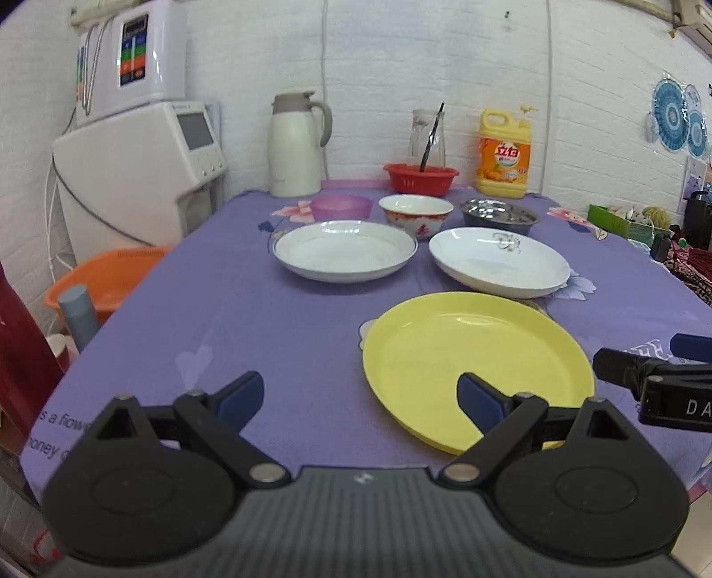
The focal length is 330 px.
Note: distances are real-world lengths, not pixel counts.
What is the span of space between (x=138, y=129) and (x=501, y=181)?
0.890 metres

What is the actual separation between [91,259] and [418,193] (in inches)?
32.36

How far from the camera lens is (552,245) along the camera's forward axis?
0.492 metres

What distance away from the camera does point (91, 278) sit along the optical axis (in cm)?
60.5

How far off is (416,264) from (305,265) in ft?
0.448

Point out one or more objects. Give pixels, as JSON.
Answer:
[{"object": "purple bowl", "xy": [341, 207]}, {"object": "yellow plate", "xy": [476, 369]}]

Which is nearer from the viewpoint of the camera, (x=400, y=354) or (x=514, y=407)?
(x=514, y=407)

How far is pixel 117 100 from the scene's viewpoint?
0.499m

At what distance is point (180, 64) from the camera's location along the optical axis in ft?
1.855

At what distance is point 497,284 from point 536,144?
793 millimetres

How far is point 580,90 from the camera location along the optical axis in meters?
0.735

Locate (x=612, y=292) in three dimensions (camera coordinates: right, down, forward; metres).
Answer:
(0.328, -0.004, 0.356)

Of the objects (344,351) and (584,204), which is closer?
(344,351)

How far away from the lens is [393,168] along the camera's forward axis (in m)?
0.781

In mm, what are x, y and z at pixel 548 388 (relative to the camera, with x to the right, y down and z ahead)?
(138, 72, 219)

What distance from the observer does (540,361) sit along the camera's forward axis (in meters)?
0.246

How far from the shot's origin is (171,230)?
66.4cm

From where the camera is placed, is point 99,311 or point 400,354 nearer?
point 400,354
